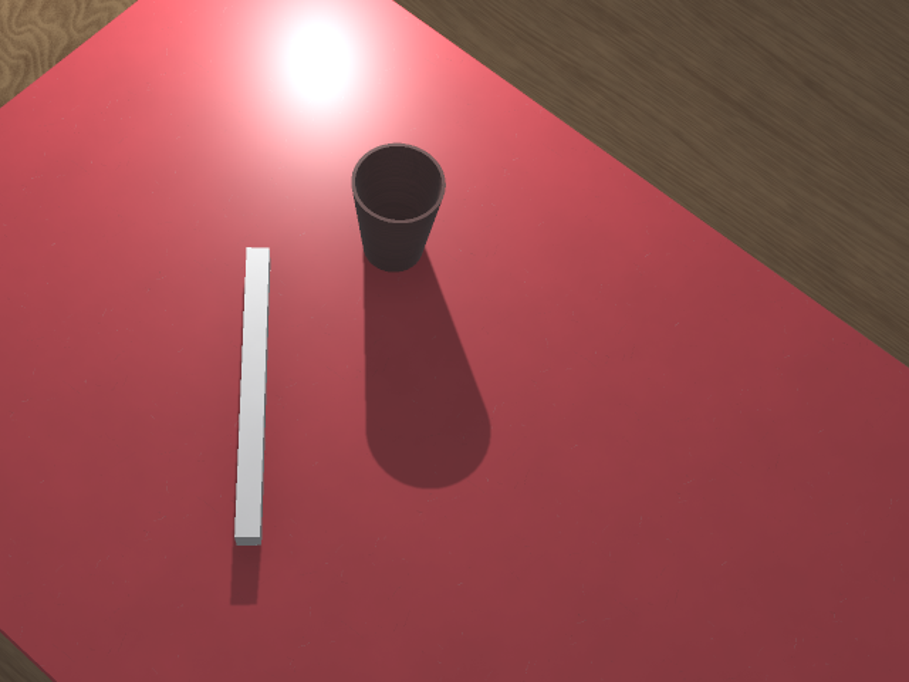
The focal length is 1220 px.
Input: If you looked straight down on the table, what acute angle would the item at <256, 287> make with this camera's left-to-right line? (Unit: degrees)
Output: 88
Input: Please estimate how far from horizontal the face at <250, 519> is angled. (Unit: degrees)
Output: 0
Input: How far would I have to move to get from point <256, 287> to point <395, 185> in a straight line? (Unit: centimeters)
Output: 14.8
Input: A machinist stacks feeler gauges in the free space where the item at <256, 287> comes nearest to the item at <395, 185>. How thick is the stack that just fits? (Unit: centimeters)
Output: 7.9
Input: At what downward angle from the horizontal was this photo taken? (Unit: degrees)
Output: 64
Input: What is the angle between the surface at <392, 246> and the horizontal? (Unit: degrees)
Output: 83
